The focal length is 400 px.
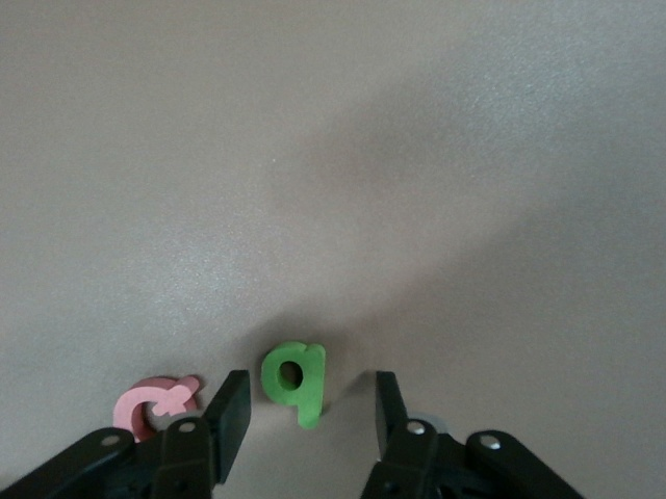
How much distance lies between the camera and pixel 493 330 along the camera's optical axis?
0.158 metres

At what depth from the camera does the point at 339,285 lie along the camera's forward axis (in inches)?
6.28

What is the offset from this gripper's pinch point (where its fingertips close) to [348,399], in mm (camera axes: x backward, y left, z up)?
(0, -15, 3)

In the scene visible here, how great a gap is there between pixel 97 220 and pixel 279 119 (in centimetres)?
8.5

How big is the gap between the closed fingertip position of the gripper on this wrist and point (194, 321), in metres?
0.059

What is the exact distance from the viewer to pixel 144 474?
0.104 meters

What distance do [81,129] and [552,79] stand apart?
7.14 inches

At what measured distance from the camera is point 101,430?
10.8cm

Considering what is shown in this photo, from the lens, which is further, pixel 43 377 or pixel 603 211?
pixel 43 377

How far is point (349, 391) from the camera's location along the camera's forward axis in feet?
0.538

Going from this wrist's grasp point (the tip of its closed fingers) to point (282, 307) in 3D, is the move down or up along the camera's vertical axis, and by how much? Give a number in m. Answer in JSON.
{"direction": "up", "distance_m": 0.041}

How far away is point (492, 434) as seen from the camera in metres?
0.108

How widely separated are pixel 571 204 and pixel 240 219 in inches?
4.99

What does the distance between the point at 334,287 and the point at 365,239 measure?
0.074 ft

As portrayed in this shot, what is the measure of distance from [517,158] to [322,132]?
7.4cm

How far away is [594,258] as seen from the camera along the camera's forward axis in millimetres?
153

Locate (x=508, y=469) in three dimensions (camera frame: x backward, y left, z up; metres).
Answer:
(-0.096, -0.041, -0.052)

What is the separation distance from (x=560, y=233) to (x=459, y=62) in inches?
2.93

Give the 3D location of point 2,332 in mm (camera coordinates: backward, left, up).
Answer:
(-171, 142, -33)

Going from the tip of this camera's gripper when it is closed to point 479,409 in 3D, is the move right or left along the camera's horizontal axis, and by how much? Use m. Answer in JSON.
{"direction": "right", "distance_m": 0.068}

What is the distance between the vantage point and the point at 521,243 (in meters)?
0.154

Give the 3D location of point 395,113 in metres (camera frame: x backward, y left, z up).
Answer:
(-0.151, -0.022, 0.053)

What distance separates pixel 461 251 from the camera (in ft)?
0.509
